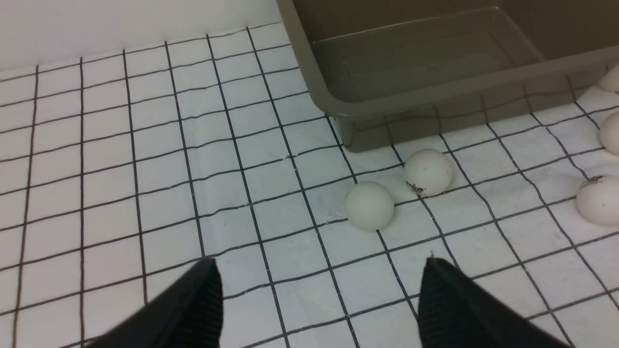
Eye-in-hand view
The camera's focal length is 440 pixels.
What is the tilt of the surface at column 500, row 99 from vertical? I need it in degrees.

13

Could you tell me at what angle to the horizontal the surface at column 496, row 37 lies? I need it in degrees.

3

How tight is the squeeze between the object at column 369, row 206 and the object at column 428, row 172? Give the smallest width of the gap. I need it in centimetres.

2.4

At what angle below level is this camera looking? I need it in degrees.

54

